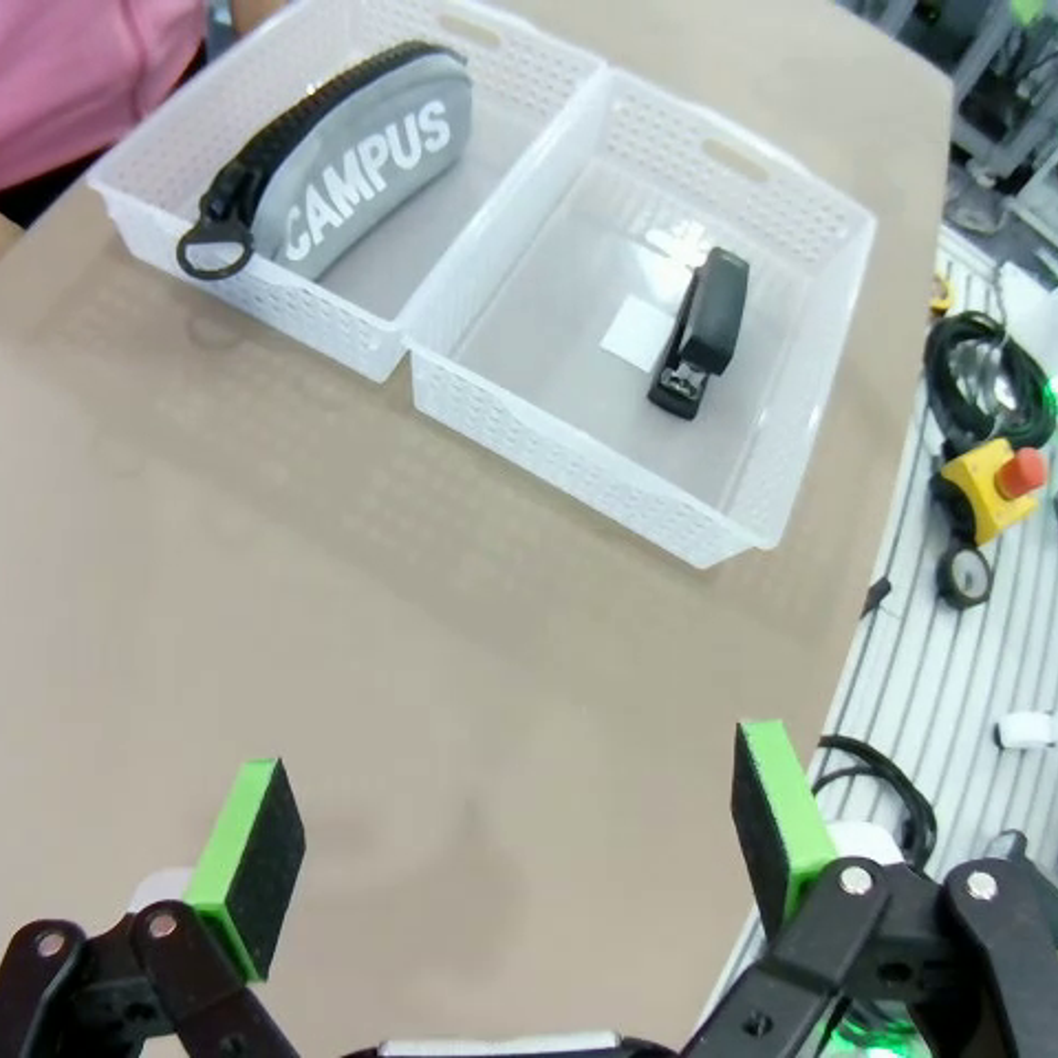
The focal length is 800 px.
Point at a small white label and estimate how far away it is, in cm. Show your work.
Position in the image: (638, 331)
Edge pixels: (614, 320), (663, 345)
Apparent size = √((663 − 614)² + (345 − 320)²) = 55 px
Physical size ≈ 3.5 cm
Distance from the camera = focal length × physical size / apparent size = 800 × 3.5 / 55 = 50.9 cm
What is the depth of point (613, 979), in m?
0.360
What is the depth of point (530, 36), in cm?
48.5
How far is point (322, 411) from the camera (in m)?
0.448
